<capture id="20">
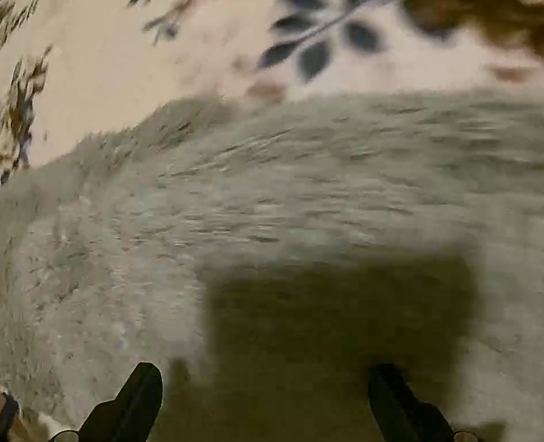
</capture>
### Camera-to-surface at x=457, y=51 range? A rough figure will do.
0.15 m

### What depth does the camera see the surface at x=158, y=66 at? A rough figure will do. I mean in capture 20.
0.23 m

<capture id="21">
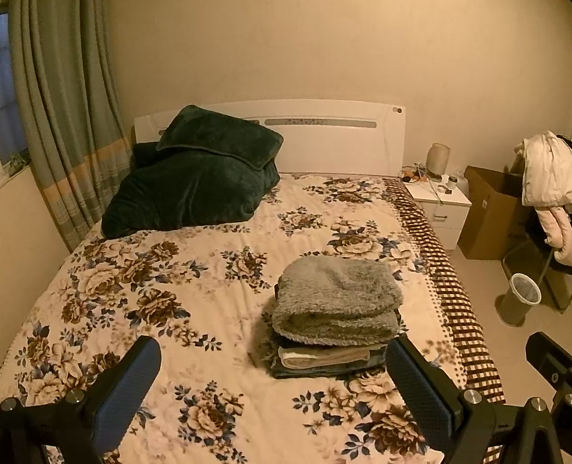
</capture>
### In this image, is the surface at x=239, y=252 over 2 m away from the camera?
no

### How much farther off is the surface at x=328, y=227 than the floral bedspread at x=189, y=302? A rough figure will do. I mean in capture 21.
0.36 m

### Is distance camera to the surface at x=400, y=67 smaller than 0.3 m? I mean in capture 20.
yes

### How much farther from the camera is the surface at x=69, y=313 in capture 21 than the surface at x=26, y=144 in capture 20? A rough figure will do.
0.47 m

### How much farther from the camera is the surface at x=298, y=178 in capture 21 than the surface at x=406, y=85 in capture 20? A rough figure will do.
1.50 m

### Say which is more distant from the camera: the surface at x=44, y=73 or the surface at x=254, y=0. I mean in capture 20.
the surface at x=44, y=73

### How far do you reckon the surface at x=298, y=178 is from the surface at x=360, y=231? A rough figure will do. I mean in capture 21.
0.62 m

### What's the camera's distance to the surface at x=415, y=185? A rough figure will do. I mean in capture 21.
1.67 m

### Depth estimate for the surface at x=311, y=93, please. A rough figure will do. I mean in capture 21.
1.57 m

